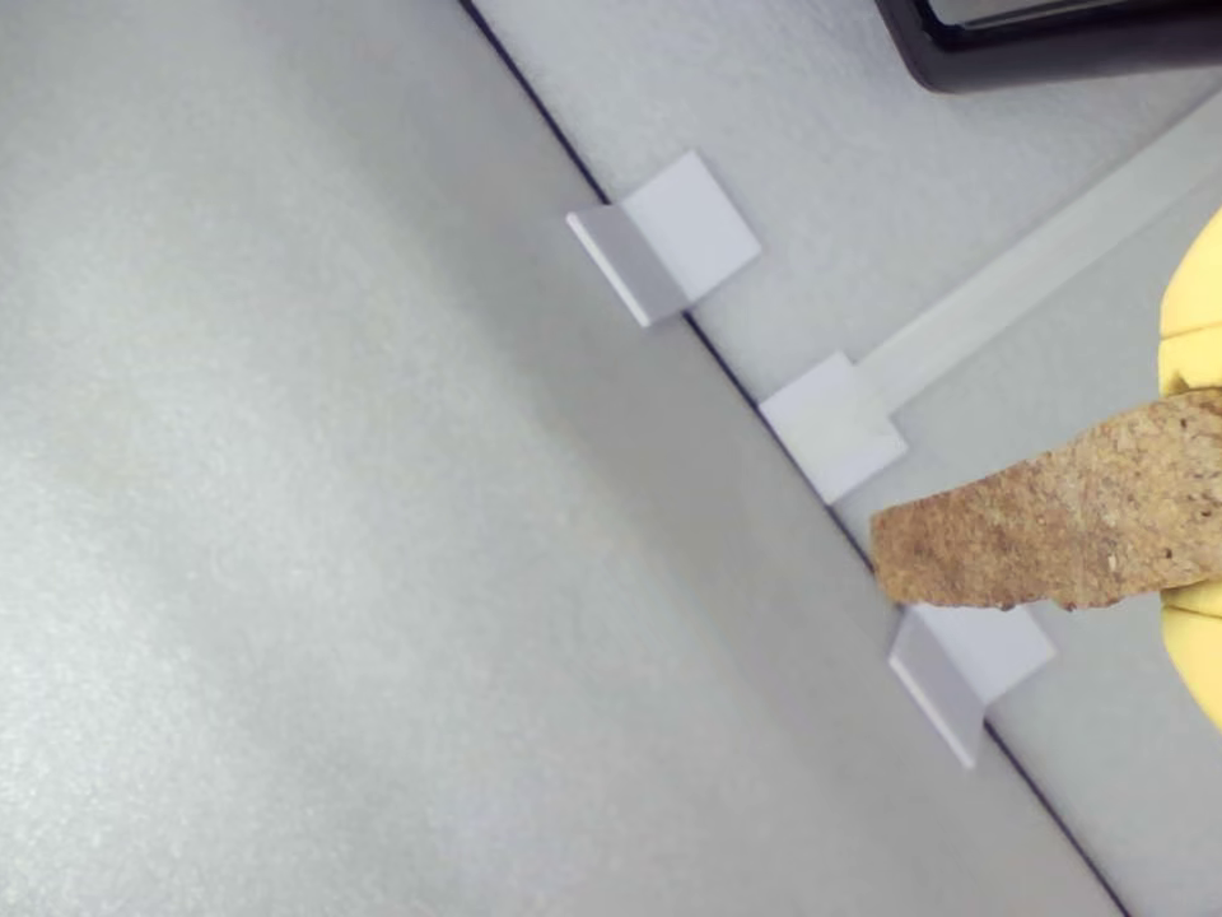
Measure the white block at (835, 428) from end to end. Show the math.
Physical size ≈ 7.0 cm
Opposite edges: (800, 377), (868, 477)
Size in the image = √((868 − 800)² + (477 − 377)²) = 121 px
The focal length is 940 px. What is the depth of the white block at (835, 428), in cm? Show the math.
Distance = focal length × physical size ÷ size in the image = 940 × 7.0 ÷ 121 = 54.4 cm
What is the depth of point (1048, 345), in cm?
55.3
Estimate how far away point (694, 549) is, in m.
0.461
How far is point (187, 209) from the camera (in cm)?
40.0
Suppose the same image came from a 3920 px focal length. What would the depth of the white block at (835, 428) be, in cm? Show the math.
Distance = focal length × physical size ÷ size in the image = 3920 × 7.0 ÷ 121 = 226.8 cm
